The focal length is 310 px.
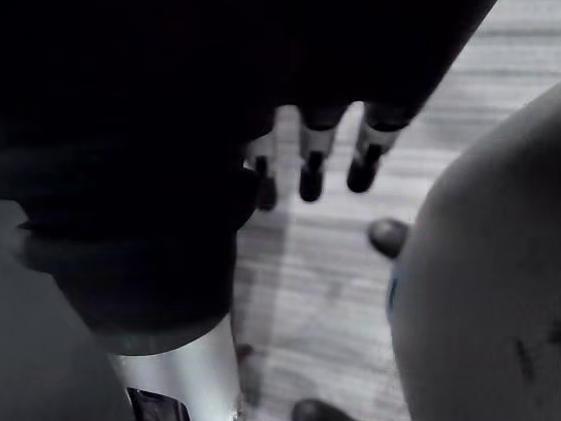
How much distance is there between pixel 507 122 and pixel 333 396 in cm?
57.1

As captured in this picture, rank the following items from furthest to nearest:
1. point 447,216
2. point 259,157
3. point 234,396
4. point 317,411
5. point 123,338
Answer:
point 317,411, point 259,157, point 447,216, point 234,396, point 123,338

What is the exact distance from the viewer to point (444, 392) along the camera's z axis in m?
0.09

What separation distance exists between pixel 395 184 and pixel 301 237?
7.83 inches

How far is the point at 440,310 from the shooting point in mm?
102

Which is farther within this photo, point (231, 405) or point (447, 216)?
point (447, 216)

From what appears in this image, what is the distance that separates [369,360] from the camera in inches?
21.24

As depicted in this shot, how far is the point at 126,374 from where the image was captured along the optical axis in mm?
65

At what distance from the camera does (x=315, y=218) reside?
1.984ft

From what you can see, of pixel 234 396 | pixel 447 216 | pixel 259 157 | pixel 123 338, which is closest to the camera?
pixel 123 338

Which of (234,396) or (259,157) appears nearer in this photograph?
(234,396)

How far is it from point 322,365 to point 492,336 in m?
0.54

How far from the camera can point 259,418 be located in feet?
1.90

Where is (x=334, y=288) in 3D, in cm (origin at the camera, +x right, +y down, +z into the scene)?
(10.1, 14.5, 57.5)

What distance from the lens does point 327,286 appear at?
0.58 metres

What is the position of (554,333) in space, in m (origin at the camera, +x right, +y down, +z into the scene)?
(0.059, 0.026, 0.064)

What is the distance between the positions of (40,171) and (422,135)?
0.62 meters

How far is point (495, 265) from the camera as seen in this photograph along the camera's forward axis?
3.33 inches

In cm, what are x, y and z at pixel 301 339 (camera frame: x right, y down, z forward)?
(4.0, 24.5, 57.7)

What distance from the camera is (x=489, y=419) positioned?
0.07 m

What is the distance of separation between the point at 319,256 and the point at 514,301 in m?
0.52

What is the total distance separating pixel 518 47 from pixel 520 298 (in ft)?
2.18

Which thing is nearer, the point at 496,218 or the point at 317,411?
the point at 496,218
